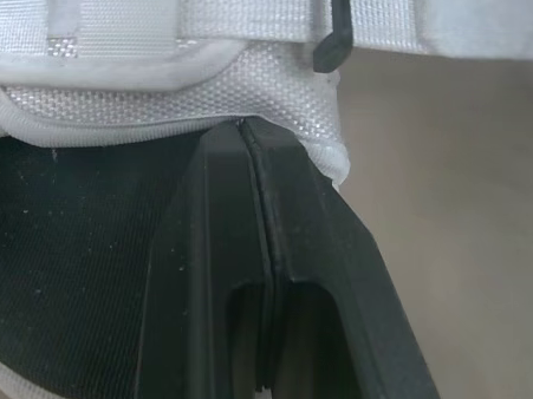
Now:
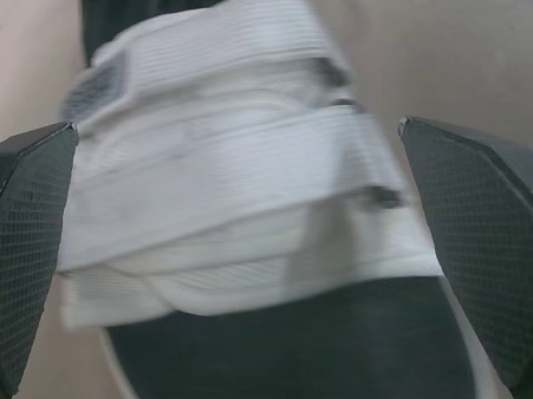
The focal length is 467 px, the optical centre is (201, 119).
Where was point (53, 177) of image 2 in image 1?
on the gripper
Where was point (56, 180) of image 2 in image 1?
on the gripper
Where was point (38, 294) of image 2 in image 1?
on the gripper
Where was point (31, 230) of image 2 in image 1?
on the gripper
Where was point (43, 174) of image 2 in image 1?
on the gripper
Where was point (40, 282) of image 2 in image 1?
on the gripper
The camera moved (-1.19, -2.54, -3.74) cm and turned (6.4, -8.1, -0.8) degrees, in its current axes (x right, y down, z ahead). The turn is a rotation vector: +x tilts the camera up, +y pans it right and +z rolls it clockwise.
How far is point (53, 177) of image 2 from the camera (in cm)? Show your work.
Match in image 1: it moves with the camera, so can't triangulate
Estimated depth ≈ 8.8 cm
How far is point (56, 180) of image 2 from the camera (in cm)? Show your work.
Match in image 1: it moves with the camera, so can't triangulate
Estimated depth ≈ 8.9 cm
